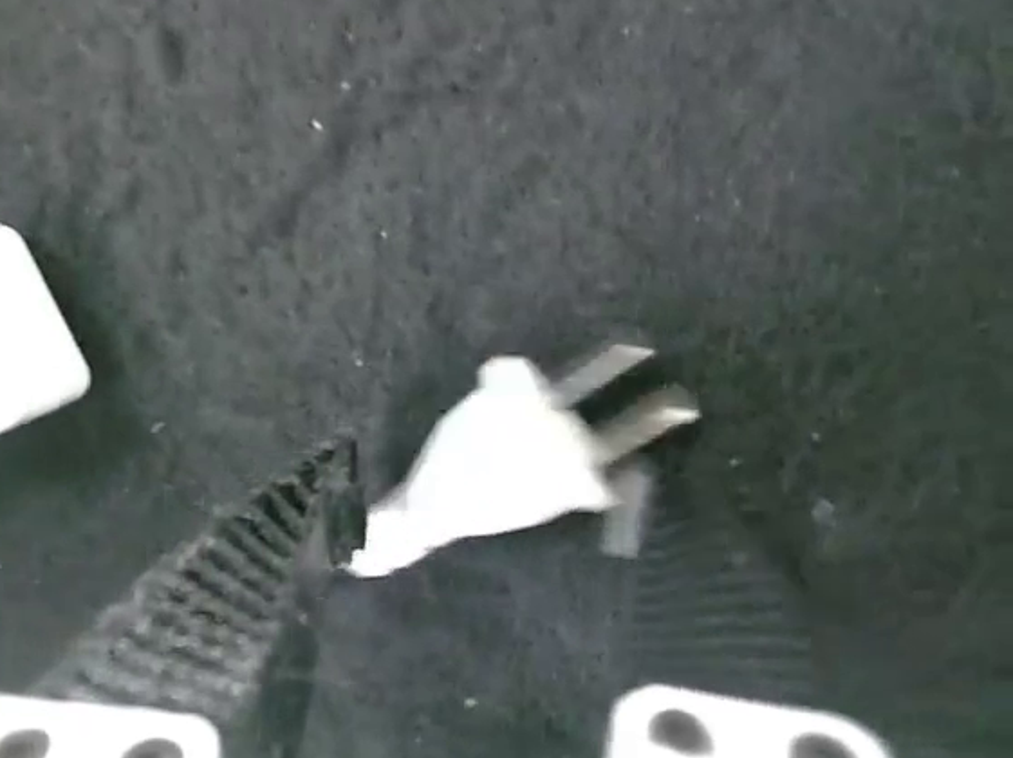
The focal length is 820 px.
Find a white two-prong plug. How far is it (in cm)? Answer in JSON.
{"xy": [510, 461], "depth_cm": 11.6}
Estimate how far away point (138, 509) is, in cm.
13.7
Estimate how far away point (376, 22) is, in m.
0.118
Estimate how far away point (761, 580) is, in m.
0.098
